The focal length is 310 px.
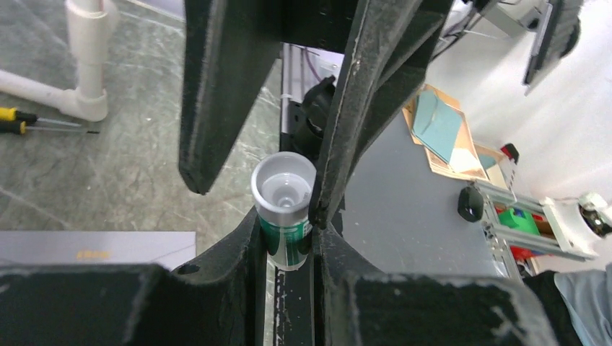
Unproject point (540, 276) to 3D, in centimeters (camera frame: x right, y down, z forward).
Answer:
(70.0, 30.3, 91.8)

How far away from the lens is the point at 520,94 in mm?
1170

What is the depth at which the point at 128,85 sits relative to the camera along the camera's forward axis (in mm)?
482

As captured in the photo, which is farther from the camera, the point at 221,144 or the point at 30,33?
the point at 30,33

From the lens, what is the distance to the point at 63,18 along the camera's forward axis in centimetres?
48.8

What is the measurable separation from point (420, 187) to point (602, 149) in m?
1.490

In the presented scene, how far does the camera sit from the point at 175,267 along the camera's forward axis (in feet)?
1.253

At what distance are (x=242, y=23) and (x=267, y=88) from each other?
551 mm

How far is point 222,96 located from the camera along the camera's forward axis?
0.089 metres

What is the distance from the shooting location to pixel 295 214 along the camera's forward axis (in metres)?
0.094

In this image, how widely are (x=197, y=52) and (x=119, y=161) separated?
1.328 feet

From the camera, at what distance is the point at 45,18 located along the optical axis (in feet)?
1.556

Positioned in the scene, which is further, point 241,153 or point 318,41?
point 241,153

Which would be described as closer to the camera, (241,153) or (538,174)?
(241,153)

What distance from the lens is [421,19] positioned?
104mm

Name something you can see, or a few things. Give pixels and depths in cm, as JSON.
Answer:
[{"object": "green glue stick", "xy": [283, 217], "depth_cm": 9.8}]

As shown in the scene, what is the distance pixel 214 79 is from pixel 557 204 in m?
1.039

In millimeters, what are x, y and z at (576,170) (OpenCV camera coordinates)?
(1474, -24, 1671)
